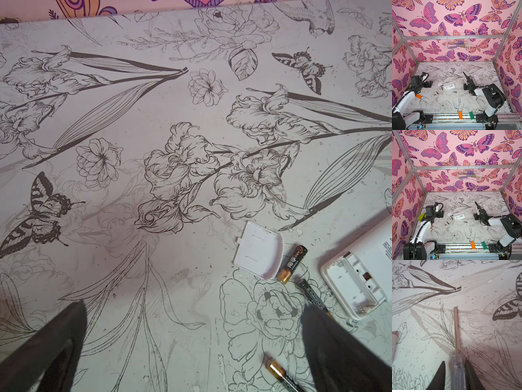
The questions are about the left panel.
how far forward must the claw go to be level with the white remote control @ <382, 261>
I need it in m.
0.11
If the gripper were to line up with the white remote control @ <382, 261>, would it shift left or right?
right
